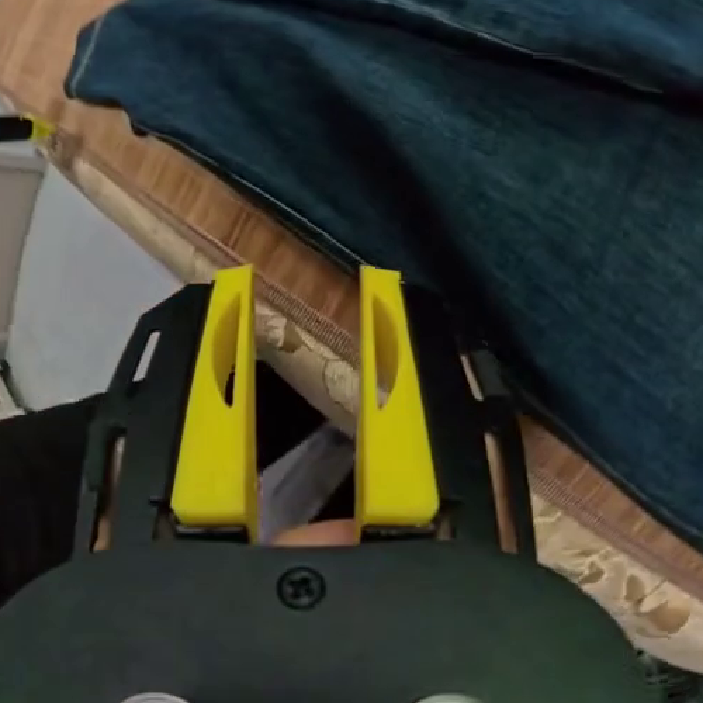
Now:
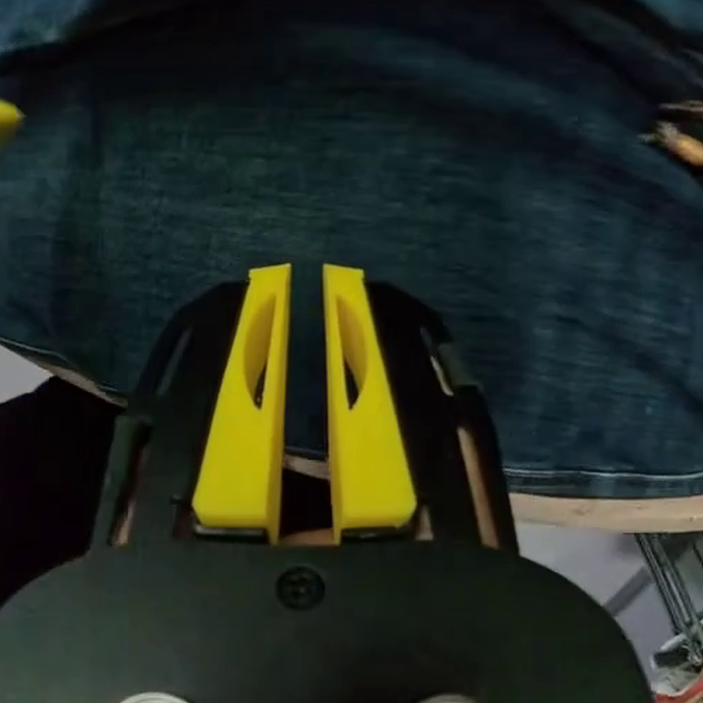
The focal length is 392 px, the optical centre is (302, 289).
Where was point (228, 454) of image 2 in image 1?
moved
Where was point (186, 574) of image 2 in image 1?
on the gripper
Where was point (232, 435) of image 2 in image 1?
moved
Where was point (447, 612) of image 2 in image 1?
on the gripper
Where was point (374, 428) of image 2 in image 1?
moved
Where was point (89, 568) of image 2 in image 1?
on the gripper
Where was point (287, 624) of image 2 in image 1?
on the gripper
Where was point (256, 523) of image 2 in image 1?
on the gripper
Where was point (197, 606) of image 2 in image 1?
on the gripper
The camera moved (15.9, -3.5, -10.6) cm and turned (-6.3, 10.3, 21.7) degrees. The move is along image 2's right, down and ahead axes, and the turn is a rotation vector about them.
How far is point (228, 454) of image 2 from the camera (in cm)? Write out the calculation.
Same point in image 1: it moved, so can't triangulate
Depth by eye ~ 6.8 cm
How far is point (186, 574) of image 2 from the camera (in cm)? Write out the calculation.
Same point in image 1: it moves with the camera, so can't triangulate
Depth by eye ~ 4.5 cm
